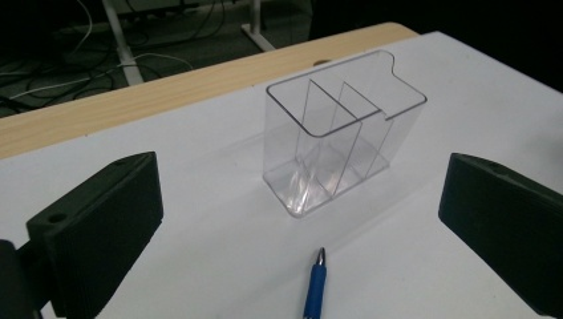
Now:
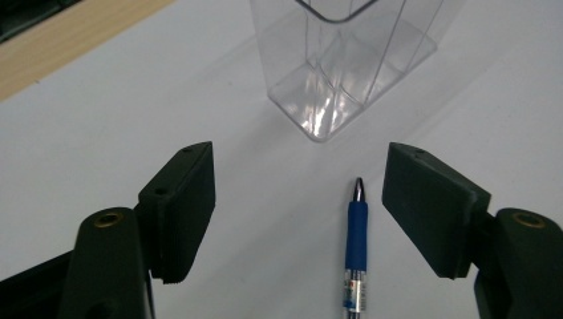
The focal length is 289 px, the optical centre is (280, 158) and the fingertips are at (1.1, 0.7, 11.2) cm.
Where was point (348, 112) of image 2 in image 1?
[320, 199]
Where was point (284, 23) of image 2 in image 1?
[283, 129]
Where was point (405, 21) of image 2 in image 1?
[367, 142]
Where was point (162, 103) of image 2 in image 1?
[179, 169]
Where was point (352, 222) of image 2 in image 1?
[313, 281]
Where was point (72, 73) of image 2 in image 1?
[115, 134]
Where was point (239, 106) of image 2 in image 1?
[239, 182]
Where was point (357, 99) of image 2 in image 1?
[328, 191]
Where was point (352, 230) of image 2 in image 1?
[312, 287]
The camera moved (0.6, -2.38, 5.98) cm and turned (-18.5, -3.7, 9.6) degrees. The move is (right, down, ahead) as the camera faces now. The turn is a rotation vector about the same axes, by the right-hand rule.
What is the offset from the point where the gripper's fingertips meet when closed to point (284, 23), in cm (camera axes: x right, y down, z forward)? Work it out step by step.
Same point in image 1: (283, 129)
Lens distortion: small
Corrected for the turn = (283, 129) rotated by (18.5, 3.7, -9.6) degrees = (289, 26)
Parallax in x = 289 - 284 = 5 px, too small to triangulate
Estimated depth ≈ 13.1 cm
Right of the camera = (x - centre x) × depth / focal length = (284 - 280) × 13.1 / 289 = 0.2 cm
Down from the camera = (y - centre y) × depth / focal length = (23 - 158) × 13.1 / 289 = -6.1 cm
Offset = (right, down, depth) - fingertips = (0.2, -6.1, 13.1) - (1.1, 0.7, 11.2) = (-0.9, -6.8, 1.9) cm
Would closing now pinch that exact spot? no
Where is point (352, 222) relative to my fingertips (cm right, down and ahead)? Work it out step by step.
Same point in image 1: (313, 281)
Lens distortion: small
Corrected for the turn = (313, 281) rotated by (18.5, 3.7, -9.6) degrees = (340, 174)
Parallax in y = 174 - 222 = -48 px
Pixels from centre = 174 - 158 = 16 px
Depth = (focal length × move down - pixels from centre × move ahead) / parallax = (289 × (-2.38) - 16 × 5.98) / (-48) = (-687.82 - 95.68) / (-48) = -783.5 / (-48) = 16.3 cm
Right of the camera = (x - centre x) × depth / focal length = (352 - 280) × 16.3 / 289 = 4.1 cm
Down from the camera = (y - centre y) × depth / focal length = (222 - 158) × 16.3 / 289 = 3.6 cm
Offset = (right, down, depth) - fingertips = (4.1, 3.6, 16.3) - (1.1, 0.7, 11.2) = (3.0, 2.9, 5.1) cm
Would closing now pinch that exact spot? no
